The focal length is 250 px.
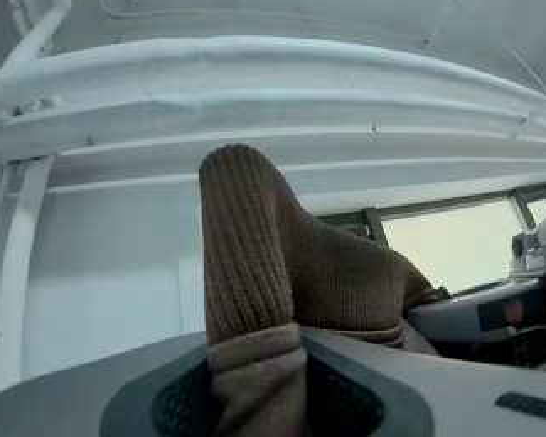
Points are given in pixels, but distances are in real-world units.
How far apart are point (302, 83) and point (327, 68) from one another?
11.5cm

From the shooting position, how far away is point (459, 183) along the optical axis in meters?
1.344

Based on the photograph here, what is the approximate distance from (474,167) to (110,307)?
82.67 inches

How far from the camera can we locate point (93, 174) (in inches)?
39.14

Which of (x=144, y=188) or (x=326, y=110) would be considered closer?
(x=326, y=110)

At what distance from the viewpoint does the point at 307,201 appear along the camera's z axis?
118.6cm

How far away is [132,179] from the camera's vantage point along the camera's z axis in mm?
1018

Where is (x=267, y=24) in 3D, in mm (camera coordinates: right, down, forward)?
(-29, -1374, 1528)

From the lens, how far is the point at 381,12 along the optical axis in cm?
165.1

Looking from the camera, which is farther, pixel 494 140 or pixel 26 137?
pixel 494 140

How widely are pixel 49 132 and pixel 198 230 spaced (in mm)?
659

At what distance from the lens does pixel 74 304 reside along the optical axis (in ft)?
2.561

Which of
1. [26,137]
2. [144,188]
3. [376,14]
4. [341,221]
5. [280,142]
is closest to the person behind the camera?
[26,137]

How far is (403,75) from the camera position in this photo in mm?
800

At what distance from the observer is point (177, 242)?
37.07 inches

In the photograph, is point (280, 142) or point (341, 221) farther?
point (341, 221)

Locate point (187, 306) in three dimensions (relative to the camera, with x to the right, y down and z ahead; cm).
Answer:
(-29.9, 31.4, 85.1)

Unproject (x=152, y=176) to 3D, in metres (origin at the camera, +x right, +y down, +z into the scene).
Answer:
(-0.529, -0.184, 1.037)

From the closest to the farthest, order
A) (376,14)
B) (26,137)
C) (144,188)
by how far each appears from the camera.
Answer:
(26,137)
(144,188)
(376,14)

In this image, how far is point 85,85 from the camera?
573mm

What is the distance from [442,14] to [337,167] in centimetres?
193.0

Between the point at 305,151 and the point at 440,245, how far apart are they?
1.124 metres

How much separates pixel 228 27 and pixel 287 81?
1.095 m
